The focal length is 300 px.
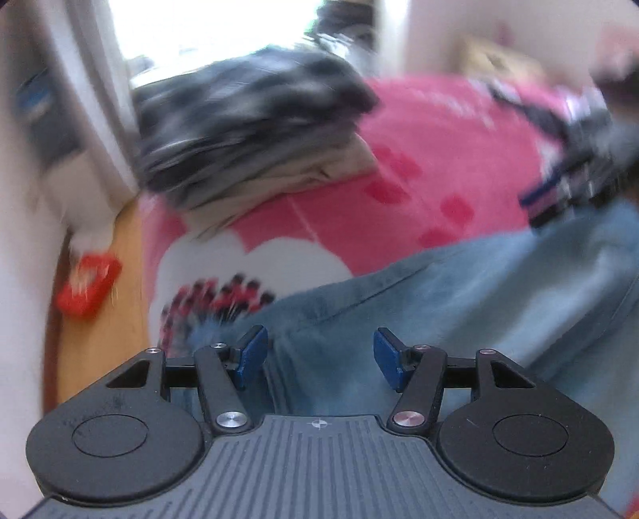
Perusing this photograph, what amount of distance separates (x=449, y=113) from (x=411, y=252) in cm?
37.1

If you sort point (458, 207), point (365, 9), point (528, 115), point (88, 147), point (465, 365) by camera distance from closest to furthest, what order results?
point (465, 365)
point (458, 207)
point (528, 115)
point (88, 147)
point (365, 9)

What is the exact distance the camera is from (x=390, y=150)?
36.6 cm

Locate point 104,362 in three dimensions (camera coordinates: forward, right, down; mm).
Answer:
(660, -617, 280)

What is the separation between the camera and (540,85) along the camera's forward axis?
3.159 ft

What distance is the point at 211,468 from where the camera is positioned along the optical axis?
45 millimetres

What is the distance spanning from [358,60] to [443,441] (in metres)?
2.017

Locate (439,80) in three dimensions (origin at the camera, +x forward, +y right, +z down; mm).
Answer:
(595, 292, -451)

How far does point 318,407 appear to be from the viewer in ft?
0.512

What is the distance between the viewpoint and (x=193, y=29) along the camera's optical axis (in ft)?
4.224

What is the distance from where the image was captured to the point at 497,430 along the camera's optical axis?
51 millimetres

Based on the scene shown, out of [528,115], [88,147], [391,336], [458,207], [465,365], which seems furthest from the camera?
[88,147]

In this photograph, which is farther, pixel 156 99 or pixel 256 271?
pixel 156 99

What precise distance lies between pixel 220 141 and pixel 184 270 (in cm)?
11.7

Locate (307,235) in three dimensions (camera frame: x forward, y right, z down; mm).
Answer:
(266, -12, -26)

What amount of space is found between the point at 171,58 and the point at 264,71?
5.434ft

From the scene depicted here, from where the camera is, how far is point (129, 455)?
1.67 inches

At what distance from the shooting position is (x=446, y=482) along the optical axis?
0.041m

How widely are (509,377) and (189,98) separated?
0.360m

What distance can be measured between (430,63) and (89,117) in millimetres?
1743

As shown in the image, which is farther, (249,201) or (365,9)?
(365,9)

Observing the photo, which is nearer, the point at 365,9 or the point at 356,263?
the point at 356,263

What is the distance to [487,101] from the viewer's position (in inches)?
20.60
